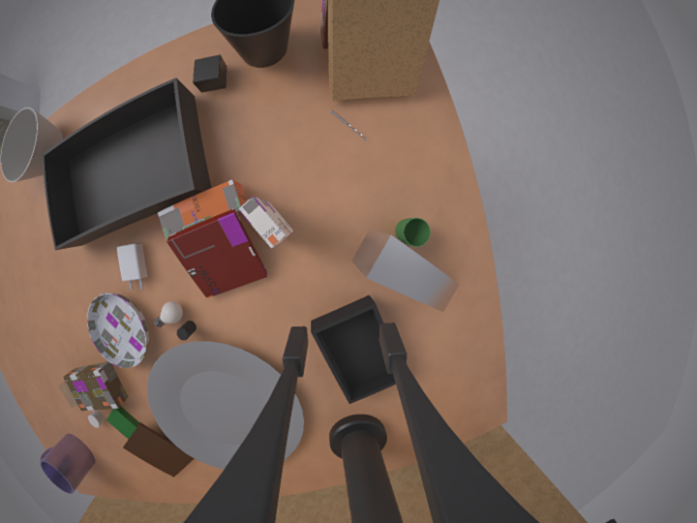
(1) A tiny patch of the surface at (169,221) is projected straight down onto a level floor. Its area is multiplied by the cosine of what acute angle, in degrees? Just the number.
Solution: 0
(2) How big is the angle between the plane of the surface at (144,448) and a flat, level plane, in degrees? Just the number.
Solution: 9
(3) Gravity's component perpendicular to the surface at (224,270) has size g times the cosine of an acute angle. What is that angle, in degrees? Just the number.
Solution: 32
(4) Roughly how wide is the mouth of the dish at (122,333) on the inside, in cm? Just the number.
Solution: 11
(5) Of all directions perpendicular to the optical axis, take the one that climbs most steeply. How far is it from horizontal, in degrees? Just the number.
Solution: 11
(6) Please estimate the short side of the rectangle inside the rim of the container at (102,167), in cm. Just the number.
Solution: 13
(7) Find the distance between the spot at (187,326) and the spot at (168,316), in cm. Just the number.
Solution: 3
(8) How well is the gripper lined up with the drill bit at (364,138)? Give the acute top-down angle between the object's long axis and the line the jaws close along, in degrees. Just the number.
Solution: 42
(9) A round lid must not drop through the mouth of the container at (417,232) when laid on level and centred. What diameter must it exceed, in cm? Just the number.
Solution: 3
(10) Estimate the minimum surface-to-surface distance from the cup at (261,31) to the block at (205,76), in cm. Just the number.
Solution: 2
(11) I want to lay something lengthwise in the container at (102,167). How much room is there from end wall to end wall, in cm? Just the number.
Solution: 23
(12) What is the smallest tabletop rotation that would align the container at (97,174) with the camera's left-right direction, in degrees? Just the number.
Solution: 14
